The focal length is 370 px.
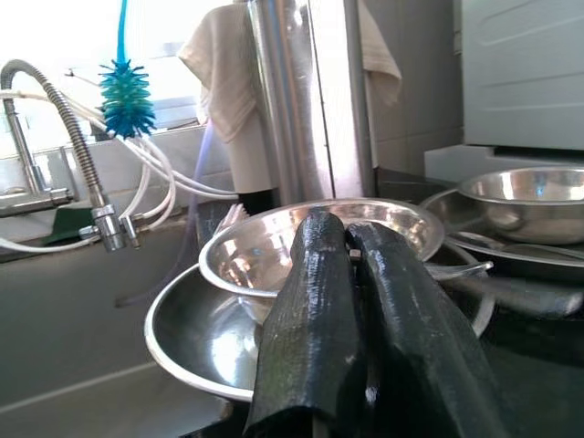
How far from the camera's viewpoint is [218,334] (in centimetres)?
21.5

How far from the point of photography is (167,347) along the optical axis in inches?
7.11

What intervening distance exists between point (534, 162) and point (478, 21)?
0.665ft

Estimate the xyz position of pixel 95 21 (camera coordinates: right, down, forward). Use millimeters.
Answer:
(-297, -287, 549)

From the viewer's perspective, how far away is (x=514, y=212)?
26.7cm

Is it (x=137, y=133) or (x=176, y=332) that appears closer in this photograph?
(x=176, y=332)

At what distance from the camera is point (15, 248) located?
47.3cm

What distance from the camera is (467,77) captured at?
1.697 feet

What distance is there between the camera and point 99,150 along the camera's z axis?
1.779 feet

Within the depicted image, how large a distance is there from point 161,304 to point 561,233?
0.276 metres

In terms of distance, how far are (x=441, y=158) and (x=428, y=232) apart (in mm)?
427

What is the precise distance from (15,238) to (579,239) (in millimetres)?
645

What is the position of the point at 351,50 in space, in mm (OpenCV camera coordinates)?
(58, -158, 358)

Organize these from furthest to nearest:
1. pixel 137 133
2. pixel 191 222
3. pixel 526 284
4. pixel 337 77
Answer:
pixel 191 222
pixel 137 133
pixel 337 77
pixel 526 284

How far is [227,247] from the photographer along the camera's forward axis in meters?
0.237

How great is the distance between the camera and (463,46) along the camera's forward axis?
515 millimetres

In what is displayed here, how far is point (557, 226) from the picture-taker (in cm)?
26.0

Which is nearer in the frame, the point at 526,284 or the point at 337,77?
the point at 526,284

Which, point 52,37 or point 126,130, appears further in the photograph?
point 52,37

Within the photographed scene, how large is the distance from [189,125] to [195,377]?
530 mm

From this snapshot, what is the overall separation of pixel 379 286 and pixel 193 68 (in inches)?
18.59

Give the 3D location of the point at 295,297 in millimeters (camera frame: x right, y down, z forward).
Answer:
(0, 15, 63)

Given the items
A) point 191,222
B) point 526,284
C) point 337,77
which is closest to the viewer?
point 526,284
